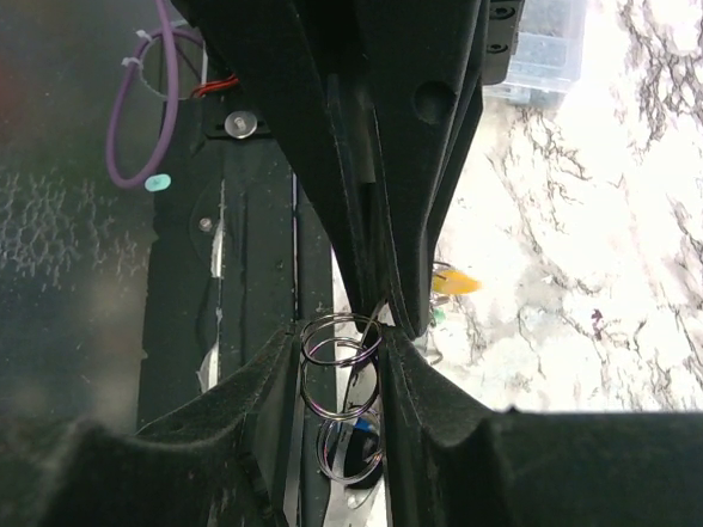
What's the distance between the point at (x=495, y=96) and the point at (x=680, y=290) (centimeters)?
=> 23.2 centimeters
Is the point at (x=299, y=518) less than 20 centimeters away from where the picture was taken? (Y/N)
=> N
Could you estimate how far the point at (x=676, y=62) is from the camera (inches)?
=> 17.1 inches
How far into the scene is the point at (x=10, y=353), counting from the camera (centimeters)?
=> 38.8 centimeters
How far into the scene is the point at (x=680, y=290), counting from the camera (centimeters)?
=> 36.4 centimeters
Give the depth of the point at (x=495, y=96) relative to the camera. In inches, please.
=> 17.1 inches
